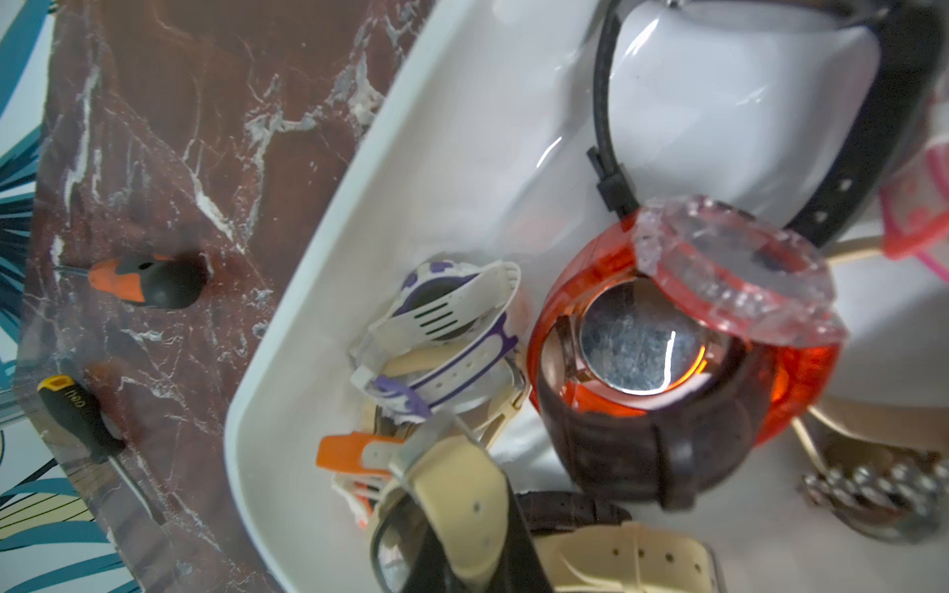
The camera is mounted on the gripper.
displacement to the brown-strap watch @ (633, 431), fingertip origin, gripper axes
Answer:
Right: 2.9 cm, up: 4.0 cm, back: 1.9 cm.
